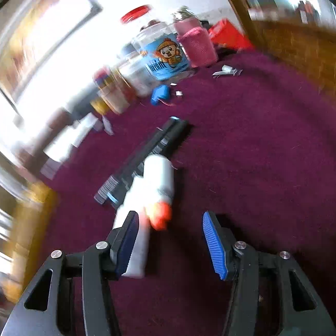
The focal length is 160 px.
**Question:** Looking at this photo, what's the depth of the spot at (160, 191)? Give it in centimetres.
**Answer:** approx. 14.5 centimetres

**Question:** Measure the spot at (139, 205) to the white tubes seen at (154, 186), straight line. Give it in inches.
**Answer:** approx. 0.9 inches

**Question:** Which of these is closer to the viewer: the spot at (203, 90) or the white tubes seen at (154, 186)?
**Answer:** the white tubes seen at (154, 186)

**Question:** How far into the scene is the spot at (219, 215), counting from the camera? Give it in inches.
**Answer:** approx. 5.0 inches

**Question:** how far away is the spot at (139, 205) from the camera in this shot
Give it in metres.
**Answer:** approx. 0.147 metres

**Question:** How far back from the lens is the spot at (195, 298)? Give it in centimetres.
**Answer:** approx. 9.0 centimetres

